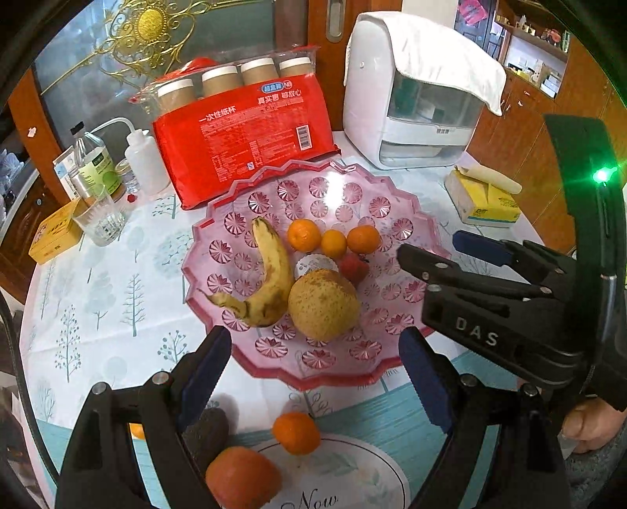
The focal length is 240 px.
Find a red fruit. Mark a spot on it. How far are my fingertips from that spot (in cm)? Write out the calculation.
Where the fingertips would meet: pixel (311, 328), depth ≈ 13.1 cm
Red fruit: pixel (353, 267), depth ≈ 26.2 cm
Ahead = object depth - fingertip depth = 26.2 - 13.1 = 13.1 cm
Right of the fingertips ≈ 4.6 cm
Down from the fingertips ≈ -3.2 cm
Straight-line distance = sqrt(ahead^2 + right^2 + down^2) = sqrt(13.1^2 + 4.6^2 + (-3.2)^2) = 14.2 cm
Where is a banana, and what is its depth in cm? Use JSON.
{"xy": [264, 308], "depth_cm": 20.5}
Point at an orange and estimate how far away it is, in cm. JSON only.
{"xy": [294, 430], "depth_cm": 16.5}
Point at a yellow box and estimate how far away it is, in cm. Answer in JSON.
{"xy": [482, 204], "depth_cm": 31.2}
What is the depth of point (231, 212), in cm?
27.3
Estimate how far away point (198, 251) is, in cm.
22.9
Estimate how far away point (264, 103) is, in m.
0.29
